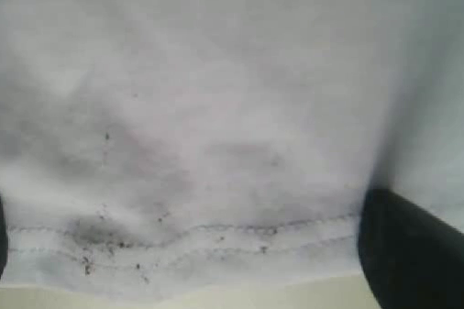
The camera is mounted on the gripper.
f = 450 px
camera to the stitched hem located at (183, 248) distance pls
4.9 inches
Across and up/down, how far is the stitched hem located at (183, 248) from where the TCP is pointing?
left: 0.0 inches; down: 0.3 inches
